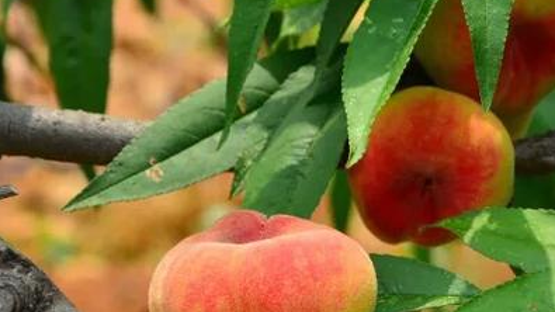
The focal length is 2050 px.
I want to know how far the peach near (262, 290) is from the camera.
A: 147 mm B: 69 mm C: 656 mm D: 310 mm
C

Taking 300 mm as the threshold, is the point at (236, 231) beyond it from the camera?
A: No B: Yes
B

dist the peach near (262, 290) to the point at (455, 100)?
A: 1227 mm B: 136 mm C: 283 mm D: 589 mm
B

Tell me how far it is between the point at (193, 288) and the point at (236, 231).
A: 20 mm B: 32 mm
B

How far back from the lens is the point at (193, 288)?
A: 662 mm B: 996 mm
A

